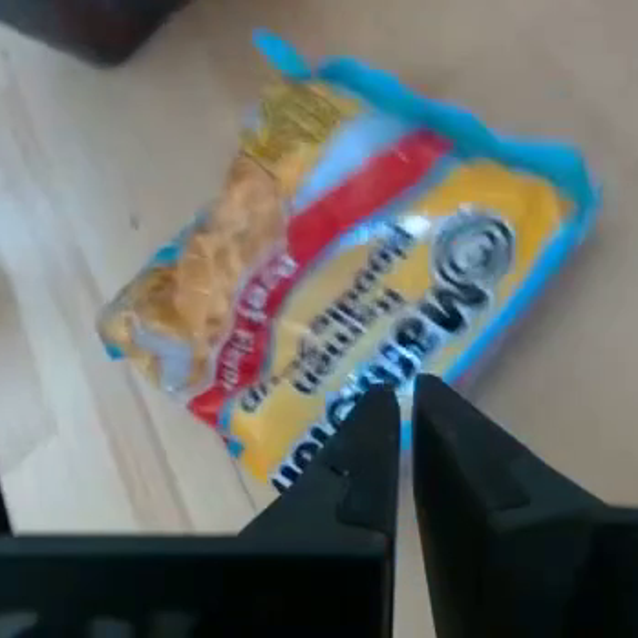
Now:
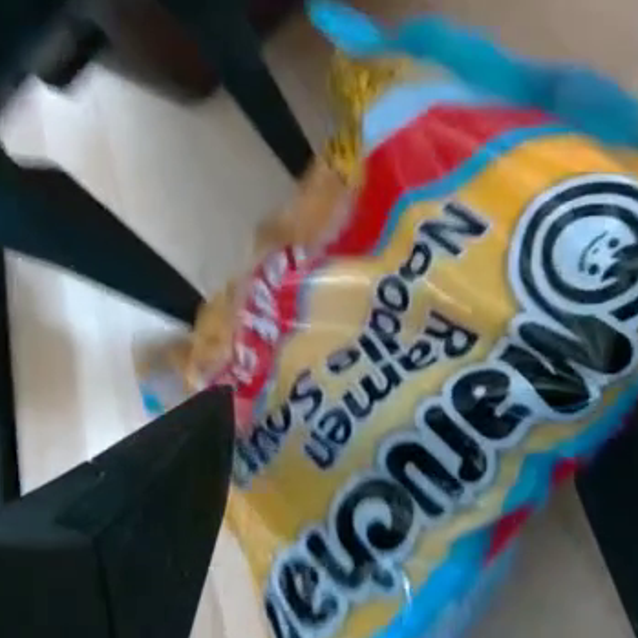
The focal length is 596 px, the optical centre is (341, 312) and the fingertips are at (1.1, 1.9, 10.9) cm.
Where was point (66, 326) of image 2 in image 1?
out of view
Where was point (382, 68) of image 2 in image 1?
[314, 92]
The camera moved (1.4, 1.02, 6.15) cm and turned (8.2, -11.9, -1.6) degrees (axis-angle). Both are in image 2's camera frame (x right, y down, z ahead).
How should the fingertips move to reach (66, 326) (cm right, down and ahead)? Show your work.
Same point in image 1: out of view, so can't triangulate
Estimated depth: about 25.3 cm
Right of the camera = (x - centre x) * depth / focal length = (66 - 341) * 25.3 / 596 = -11.7 cm
Down from the camera = (y - centre y) * depth / focal length = (326 - 312) * 25.3 / 596 = 0.6 cm
From the fingertips = (right, down, depth) - fingertips = (-11.7, 0.6, 25.3) - (1.1, 1.9, 10.9) = (-12.8, -1.3, 14.4) cm
Is that point where the fingertips would close? no
